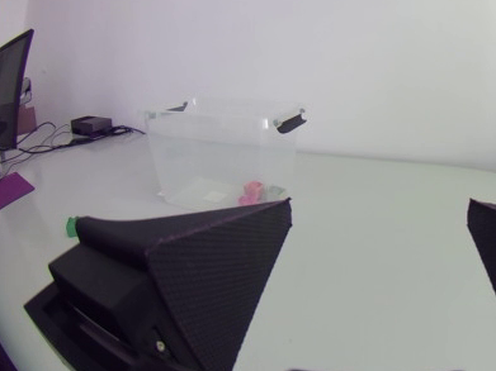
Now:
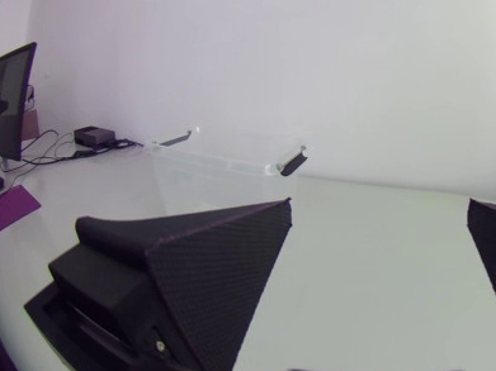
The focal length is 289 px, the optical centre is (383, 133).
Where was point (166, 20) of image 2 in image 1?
[164, 2]
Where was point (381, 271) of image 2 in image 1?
[384, 238]
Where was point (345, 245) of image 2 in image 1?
[346, 213]
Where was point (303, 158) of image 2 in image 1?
[302, 121]
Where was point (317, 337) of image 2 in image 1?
[315, 306]
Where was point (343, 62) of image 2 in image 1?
[342, 35]
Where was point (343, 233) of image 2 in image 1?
[343, 203]
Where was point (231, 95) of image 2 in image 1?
[229, 73]
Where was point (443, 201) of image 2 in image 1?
[446, 175]
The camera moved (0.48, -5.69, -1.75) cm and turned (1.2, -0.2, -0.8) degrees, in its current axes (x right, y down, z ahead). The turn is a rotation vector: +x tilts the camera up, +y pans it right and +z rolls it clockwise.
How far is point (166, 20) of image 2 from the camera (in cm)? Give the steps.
Same point in image 1: (164, 2)
Lens distortion: too large to triangulate
Estimated depth ~ 74.6 cm
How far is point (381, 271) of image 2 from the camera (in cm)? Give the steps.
Same point in image 1: (384, 238)
Lens distortion: too large to triangulate
Estimated depth ~ 43.7 cm
